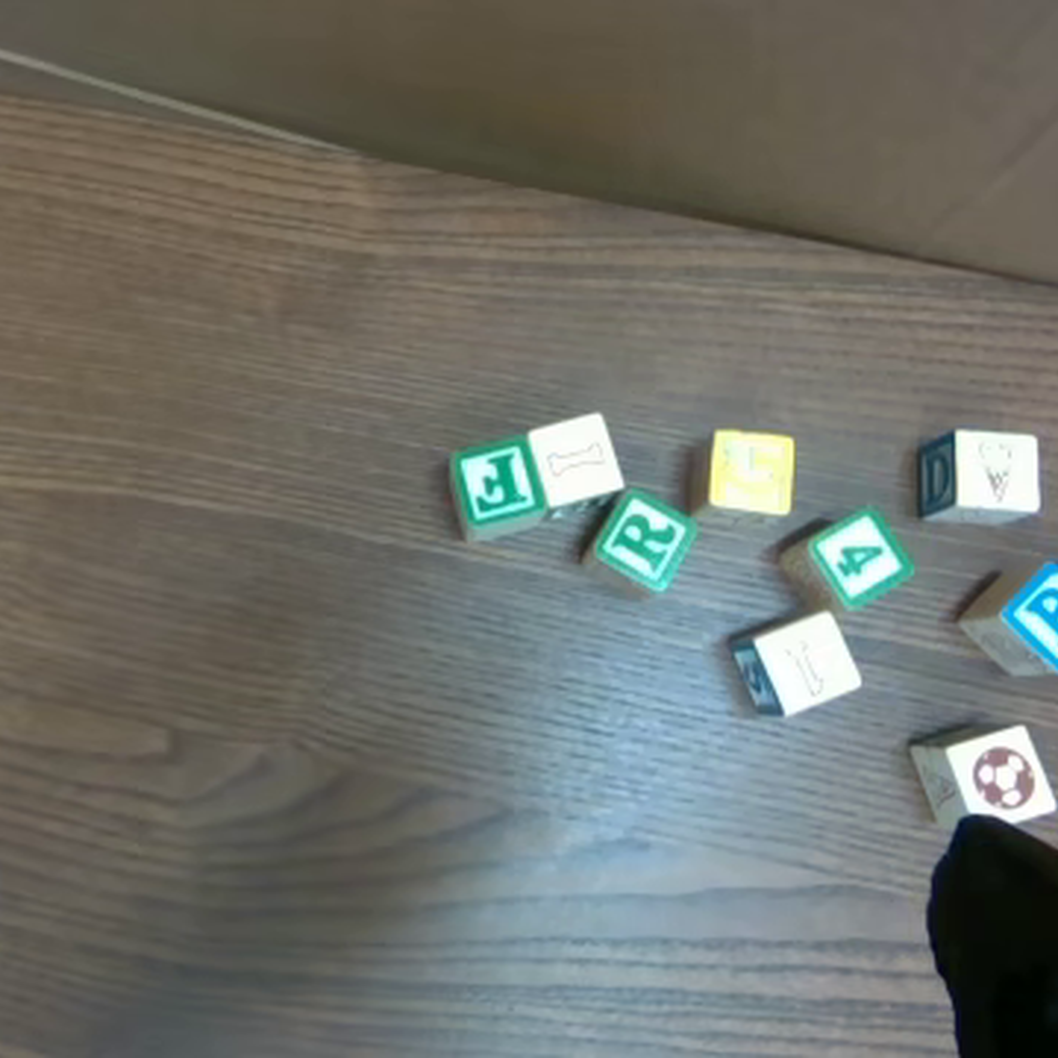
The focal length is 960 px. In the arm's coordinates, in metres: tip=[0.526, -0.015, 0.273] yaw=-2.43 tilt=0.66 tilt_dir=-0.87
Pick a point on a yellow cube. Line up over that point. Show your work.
Yellow cube: at (745, 468)
Where the gripper would land: (412, 769)
Error right in the image ~ 0.122 m
Error up in the image ~ 0.111 m
Image right, in the arm's axes = (cos(yaw), sin(yaw)) = (cos(-2.43), sin(-2.43)) = (-0.757, -0.653)
Image up, in the arm's axes = (-sin(yaw), cos(yaw)) = (0.653, -0.757)
Move = error right * image right + error up * image up = 0.122 * (-0.757, -0.653) + 0.111 * (0.653, -0.757) = (-0.020, -0.164) m
Target = tip + move = (0.526, -0.015) + (-0.020, -0.164) = (0.506, -0.179) m
Distance to move = sqrt((-0.020)**2 + (-0.164)**2) = 0.165 m
Lined up before the move (within 0.02 m)? 0.165 >= 0.02, so no
